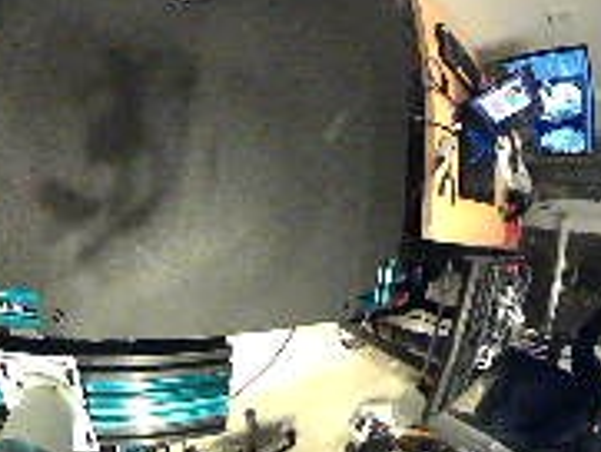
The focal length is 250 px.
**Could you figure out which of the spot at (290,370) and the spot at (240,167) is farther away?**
Of the spot at (290,370) and the spot at (240,167), the one sitting further away is the spot at (290,370).

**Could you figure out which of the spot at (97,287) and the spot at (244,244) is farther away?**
Of the spot at (97,287) and the spot at (244,244), the one sitting further away is the spot at (244,244).

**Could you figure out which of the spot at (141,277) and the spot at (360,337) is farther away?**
Of the spot at (141,277) and the spot at (360,337), the one sitting further away is the spot at (360,337).

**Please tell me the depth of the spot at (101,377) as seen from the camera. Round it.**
The distance from the camera to the spot at (101,377) comes out to 26 cm.

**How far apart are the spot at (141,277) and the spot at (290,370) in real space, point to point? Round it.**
The direct distance between the spot at (141,277) and the spot at (290,370) works out to 143 cm.

